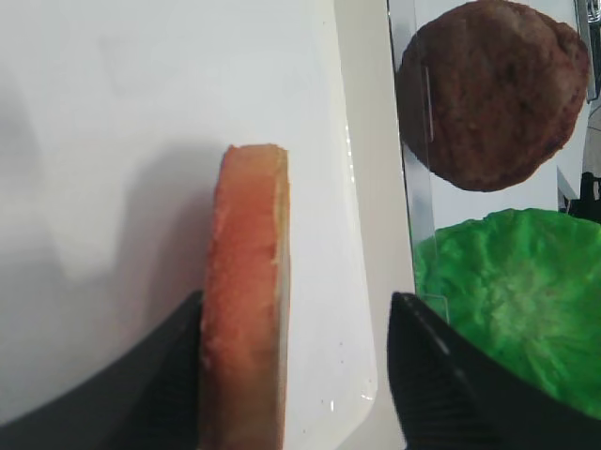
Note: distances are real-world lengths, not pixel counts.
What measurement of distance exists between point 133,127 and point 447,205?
23.4 centimetres

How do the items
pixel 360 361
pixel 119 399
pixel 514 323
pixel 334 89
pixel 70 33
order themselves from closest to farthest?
pixel 119 399, pixel 70 33, pixel 334 89, pixel 360 361, pixel 514 323

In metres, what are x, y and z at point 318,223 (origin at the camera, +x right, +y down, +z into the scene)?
(0.008, 0.009, 0.211)

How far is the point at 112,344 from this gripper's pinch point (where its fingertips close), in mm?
62

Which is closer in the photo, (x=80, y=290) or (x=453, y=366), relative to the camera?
(x=453, y=366)

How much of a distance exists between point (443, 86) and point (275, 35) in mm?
87

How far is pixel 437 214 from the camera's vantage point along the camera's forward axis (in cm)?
30.2

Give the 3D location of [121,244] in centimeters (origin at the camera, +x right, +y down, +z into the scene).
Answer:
(-5.5, 1.2, 14.0)

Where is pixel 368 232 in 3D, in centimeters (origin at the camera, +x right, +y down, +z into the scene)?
(3.4, 1.4, 23.5)

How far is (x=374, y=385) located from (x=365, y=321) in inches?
1.46

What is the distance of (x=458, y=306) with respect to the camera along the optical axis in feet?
0.900

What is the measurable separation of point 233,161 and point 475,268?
197 millimetres

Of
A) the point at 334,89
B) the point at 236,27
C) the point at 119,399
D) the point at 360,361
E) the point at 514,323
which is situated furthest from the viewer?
the point at 514,323

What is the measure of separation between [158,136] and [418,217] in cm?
14.0

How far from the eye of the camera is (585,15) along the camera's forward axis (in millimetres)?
958

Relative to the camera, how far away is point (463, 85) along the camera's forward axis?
0.215 meters

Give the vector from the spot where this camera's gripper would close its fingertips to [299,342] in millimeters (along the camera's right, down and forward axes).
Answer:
(-2, 33, 82)

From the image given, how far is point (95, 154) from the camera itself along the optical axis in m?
0.134

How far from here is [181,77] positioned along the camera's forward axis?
15.4 cm

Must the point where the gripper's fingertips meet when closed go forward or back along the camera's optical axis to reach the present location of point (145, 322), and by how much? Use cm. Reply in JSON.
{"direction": "forward", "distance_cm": 2.6}

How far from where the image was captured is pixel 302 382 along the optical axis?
206 millimetres

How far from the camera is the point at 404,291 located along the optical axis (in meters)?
0.237

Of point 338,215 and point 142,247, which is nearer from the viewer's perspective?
point 142,247

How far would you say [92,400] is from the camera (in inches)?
2.77

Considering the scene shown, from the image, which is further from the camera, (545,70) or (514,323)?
(514,323)

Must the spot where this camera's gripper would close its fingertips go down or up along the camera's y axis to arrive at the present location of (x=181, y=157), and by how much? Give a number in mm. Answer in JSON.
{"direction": "up", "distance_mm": 44}

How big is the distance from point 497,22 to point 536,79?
0.096 ft
